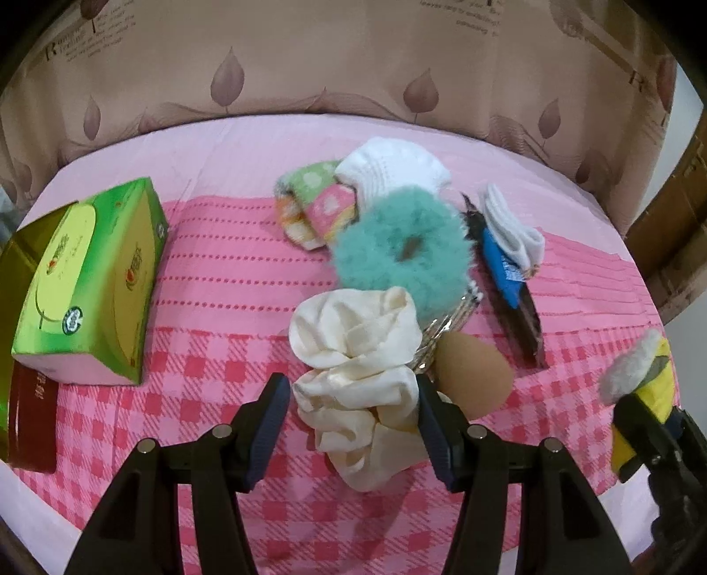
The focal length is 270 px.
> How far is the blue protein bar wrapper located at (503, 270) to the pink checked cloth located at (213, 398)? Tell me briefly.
It's about 8.4 inches.
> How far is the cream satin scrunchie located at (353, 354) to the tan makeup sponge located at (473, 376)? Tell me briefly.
It's about 2.7 inches.
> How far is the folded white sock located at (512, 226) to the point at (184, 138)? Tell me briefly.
It's about 16.1 inches.
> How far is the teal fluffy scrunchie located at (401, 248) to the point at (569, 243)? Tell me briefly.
It's about 11.5 inches.
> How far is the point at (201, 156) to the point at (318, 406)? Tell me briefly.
It's about 12.1 inches.
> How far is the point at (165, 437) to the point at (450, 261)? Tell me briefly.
It's about 7.5 inches.
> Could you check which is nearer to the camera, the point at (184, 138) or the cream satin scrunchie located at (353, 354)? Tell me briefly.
Closer: the cream satin scrunchie located at (353, 354)
